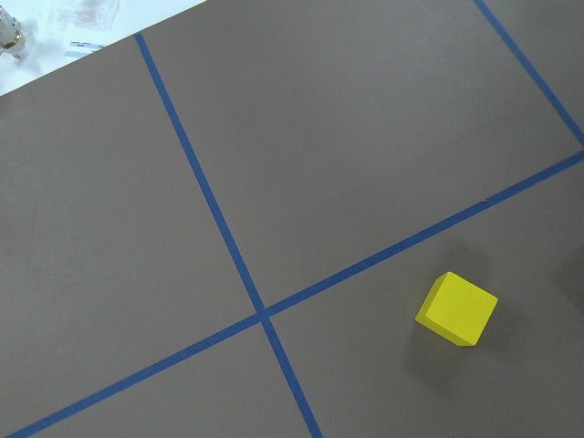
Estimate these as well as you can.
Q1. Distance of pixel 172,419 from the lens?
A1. About 431 mm

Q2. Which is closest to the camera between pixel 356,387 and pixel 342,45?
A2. Pixel 356,387

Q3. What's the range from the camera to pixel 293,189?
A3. About 483 mm

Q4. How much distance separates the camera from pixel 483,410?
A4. About 411 mm

